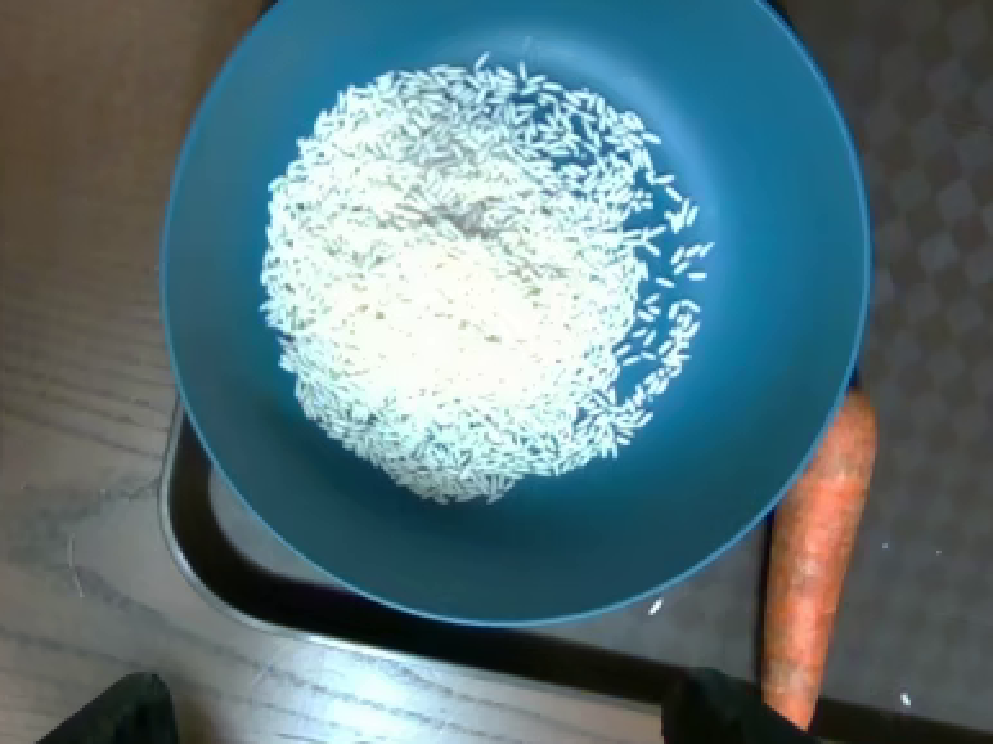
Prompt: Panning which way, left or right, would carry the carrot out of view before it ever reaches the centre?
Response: Left.

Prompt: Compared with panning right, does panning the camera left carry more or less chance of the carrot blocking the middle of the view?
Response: Less.

